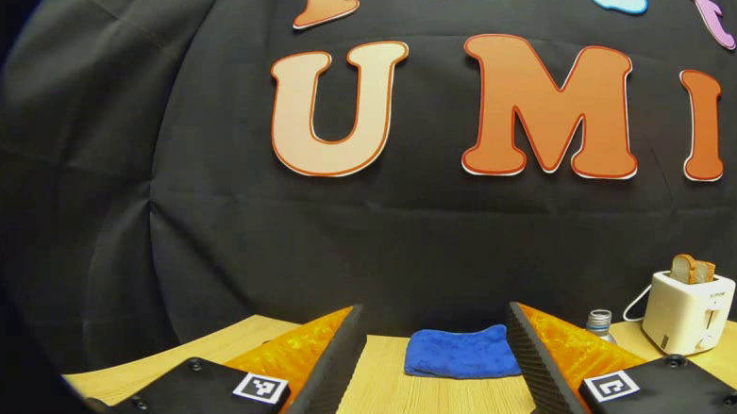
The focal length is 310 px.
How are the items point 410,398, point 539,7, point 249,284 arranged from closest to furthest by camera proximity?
point 410,398 < point 539,7 < point 249,284

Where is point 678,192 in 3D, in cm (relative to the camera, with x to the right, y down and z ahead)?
(64.0, -1.6, 38.2)

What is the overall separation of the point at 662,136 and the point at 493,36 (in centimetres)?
43.2

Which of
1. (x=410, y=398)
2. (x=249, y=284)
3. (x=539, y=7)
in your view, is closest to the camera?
(x=410, y=398)

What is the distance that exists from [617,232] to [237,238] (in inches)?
32.44

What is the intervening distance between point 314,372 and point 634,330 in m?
0.723

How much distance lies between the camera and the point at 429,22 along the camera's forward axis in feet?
1.647

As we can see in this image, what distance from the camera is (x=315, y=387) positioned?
81 mm

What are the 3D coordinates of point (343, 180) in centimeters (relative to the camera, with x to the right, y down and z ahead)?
(-5.1, -5.8, 58.8)

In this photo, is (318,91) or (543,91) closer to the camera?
(543,91)

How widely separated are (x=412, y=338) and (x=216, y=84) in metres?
0.801

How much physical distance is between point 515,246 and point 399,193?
0.246 meters

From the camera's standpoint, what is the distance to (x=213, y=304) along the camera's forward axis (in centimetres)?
68.5

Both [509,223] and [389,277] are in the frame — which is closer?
[509,223]

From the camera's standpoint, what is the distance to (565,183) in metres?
0.459

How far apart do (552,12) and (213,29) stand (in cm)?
85.1

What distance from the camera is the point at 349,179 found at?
58.3 centimetres

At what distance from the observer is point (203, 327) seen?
0.677m

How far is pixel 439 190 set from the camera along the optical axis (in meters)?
0.534

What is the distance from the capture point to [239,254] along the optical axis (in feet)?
2.205

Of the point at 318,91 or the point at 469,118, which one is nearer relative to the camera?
the point at 469,118

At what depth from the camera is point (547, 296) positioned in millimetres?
503

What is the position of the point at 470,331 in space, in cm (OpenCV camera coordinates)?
(20.0, 30.4, 56.3)
